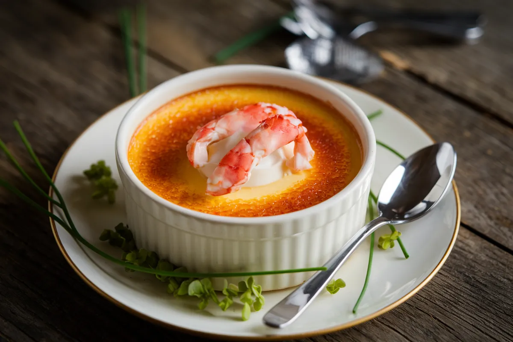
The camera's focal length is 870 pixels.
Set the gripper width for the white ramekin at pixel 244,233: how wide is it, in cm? 9 cm.
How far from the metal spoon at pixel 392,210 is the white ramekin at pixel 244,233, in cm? 7 cm.
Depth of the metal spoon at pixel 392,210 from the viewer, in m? 0.36 m.
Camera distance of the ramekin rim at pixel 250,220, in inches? 12 in.
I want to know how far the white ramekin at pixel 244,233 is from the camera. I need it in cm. 31 cm.
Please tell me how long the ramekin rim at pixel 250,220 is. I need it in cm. 10 cm.
